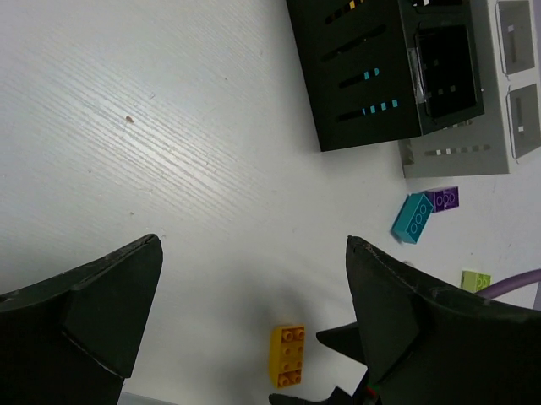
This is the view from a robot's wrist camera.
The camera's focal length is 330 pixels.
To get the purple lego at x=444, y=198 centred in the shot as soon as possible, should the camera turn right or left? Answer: right
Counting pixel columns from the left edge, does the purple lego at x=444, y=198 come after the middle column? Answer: yes
